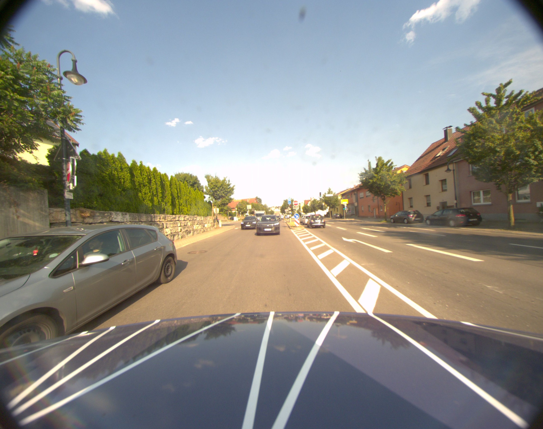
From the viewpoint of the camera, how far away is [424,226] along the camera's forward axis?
1750 cm

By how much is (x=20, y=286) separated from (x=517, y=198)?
83.9 feet

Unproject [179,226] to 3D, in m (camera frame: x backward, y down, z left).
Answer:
(-14.83, 0.76, 7.27)

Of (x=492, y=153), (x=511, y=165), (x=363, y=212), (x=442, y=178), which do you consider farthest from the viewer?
(x=363, y=212)

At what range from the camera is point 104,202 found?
27.6ft

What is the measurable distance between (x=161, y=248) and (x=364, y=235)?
12474 millimetres

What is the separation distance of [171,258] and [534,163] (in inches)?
712

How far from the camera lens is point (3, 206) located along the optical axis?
488 cm

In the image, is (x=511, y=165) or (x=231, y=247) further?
(x=511, y=165)

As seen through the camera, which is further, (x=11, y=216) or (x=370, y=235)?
(x=370, y=235)

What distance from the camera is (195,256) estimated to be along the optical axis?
8.28m

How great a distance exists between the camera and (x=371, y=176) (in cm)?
2587

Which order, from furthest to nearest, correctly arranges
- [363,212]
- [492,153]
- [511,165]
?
[363,212]
[511,165]
[492,153]

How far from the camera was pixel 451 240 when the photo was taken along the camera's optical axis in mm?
9561

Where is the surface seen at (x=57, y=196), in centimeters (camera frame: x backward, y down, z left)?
(-661, -70, 746)

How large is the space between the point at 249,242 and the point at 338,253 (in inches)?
229

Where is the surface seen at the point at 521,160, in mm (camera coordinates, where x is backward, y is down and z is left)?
(-10165, -2974, -13291)

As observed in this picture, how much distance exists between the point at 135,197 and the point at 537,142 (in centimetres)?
2243

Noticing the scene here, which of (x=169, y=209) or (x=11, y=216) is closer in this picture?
(x=11, y=216)

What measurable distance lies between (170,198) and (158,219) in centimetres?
260

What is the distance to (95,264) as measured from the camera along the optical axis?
3.10 meters

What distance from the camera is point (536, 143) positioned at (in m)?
9.46

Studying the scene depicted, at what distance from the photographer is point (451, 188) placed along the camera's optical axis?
19.4 m
